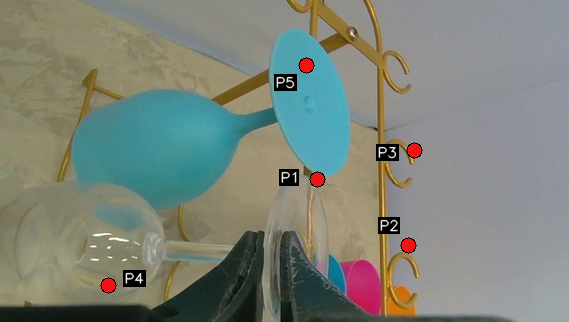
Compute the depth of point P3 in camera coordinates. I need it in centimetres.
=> Approx. 90.0 cm
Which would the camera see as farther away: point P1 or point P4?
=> Point P1
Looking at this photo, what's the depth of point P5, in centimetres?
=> Approx. 19.5 cm
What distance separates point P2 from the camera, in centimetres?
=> Approx. 86.0 cm
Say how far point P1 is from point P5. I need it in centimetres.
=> Approx. 53.7 cm
